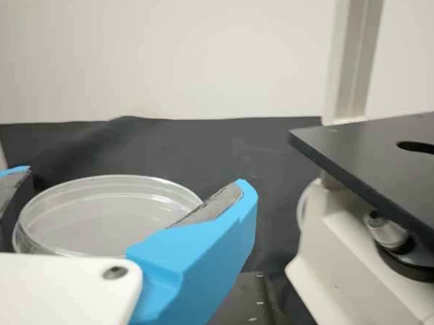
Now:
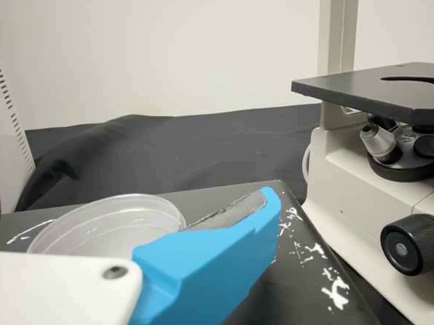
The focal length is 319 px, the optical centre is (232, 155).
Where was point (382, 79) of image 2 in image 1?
[398, 144]
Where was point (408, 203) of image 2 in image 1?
[416, 314]
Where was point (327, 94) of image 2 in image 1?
[328, 163]
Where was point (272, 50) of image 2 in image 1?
[280, 56]
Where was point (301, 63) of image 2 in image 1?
[310, 72]
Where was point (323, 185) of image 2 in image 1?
[317, 248]
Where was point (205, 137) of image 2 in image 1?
[200, 149]
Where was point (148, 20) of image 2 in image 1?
[148, 14]
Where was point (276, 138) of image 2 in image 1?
[276, 158]
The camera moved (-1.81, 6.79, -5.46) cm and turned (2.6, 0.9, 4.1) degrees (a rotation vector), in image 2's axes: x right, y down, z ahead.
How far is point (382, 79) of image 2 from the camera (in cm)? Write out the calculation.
In image 1: (398, 144)
Lens distortion: small
Corrected for the turn = (398, 144) rotated by (-2.6, -0.9, -4.1) degrees = (391, 147)
Shift in y = 147 - 79 = 68 px
Pixels from centre = 147 - 155 = -8 px
Depth = (focal length * move down - pixels from centre * move ahead) / shift = (319 * 6.79 - (-8) * (-5.46)) / 68 = (2166.01 - 43.68) / 68 = 2122.33 / 68 = 31.2 cm
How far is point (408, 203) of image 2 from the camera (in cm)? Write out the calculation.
In image 1: (416, 314)
Lens distortion: small
Corrected for the turn = (416, 314) rotated by (-2.6, -0.9, -4.1) degrees = (425, 317)
Shift in y = 317 - 203 = 114 px
Pixels from centre = 317 - 155 = 162 px
Depth = (focal length * move down - pixels from centre * move ahead) / shift = (319 * 6.79 - 162 * (-5.46)) / 114 = (2166.01 - (-884.52)) / 114 = 3050.53 / 114 = 26.8 cm
